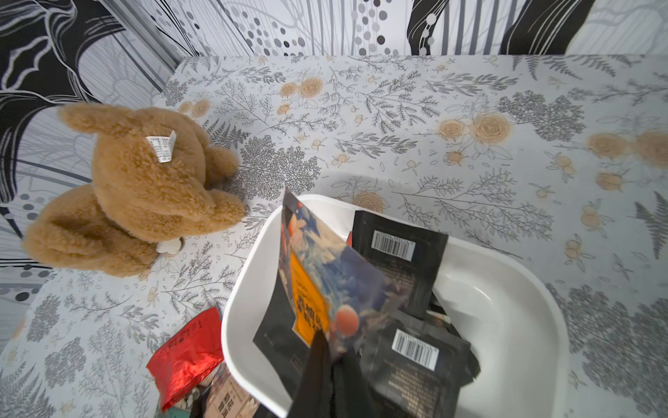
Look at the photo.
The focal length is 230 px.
(1) Depth check: which is nearer the camera, point (584, 294) or point (77, 382)?
Solution: point (584, 294)
(2) Can you tell how far the white storage box located at (498, 300) is from the camera?
Solution: approximately 20.7 centimeters
(3) Determine whether point (587, 190) is located at a distance greater than 16 centimeters from the camera. (Y/N)
Solution: Y
(4) distance from the white storage box located at (498, 300) to point (77, 382)?
Solution: approximately 50.3 centimeters
(5) What's the distance from my viewpoint to point (533, 108)?
Solution: approximately 27.2 centimeters
